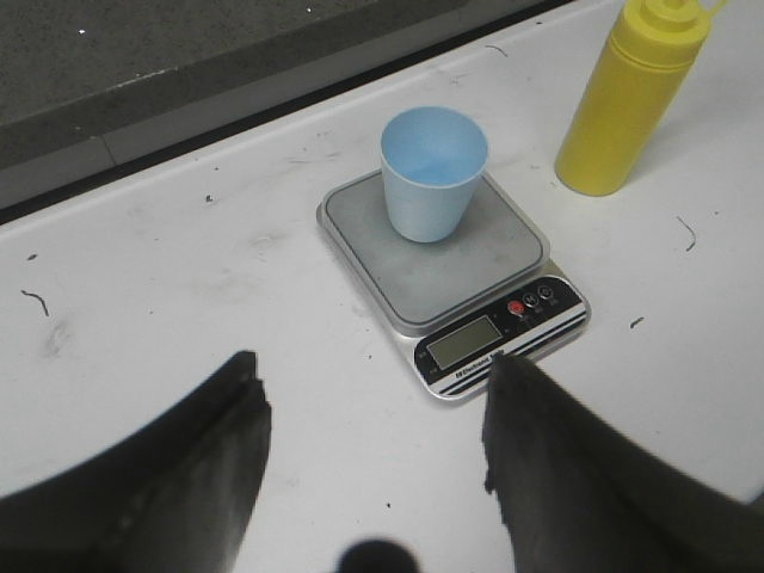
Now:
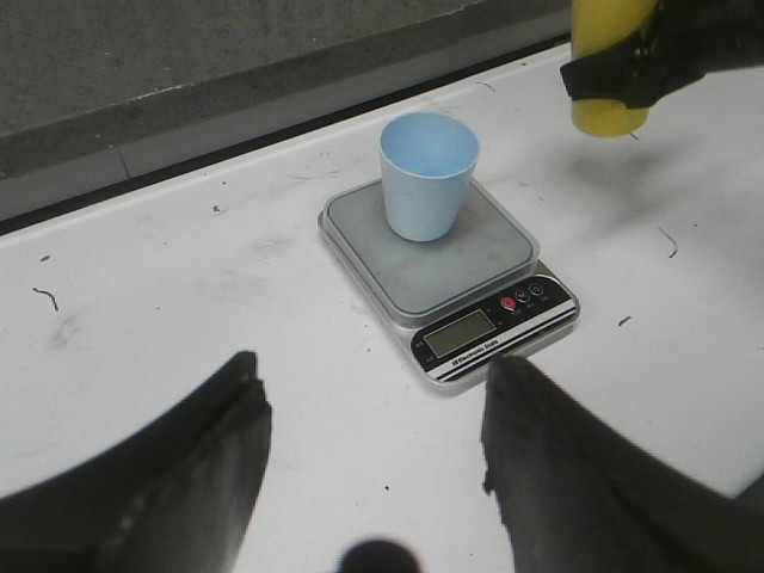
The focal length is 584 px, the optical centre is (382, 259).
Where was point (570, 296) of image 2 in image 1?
[580, 299]
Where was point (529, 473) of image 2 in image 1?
on the gripper
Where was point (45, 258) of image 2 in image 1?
[33, 257]
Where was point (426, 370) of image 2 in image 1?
[429, 383]
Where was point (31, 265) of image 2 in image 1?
[18, 265]
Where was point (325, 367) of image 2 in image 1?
[325, 376]
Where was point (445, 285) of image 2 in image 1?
[450, 292]
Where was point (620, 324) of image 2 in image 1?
[632, 326]
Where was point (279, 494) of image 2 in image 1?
[280, 515]
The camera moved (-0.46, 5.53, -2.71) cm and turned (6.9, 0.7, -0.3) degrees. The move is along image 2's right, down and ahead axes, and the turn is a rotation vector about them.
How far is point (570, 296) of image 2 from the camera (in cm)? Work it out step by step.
In image 1: (580, 299)
Lens distortion: small
Without the rotation = (580, 299) rotated by (-6.9, -0.7, 0.3) degrees = (575, 371)
Parallax in y = 371 - 296 = 75 px
Pixels from centre = 371 - 259 = 112 px
Depth = (focal length · move down - pixels from centre · move ahead) / parallax = (584 · 5.53 - 112 · (-2.71)) / 75 = (3229.52 - (-303.52)) / 75 = 3533.04 / 75 = 47.1 cm
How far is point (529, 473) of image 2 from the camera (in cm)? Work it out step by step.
In image 1: it moves with the camera, so can't triangulate
Depth by eye ≈ 9.7 cm
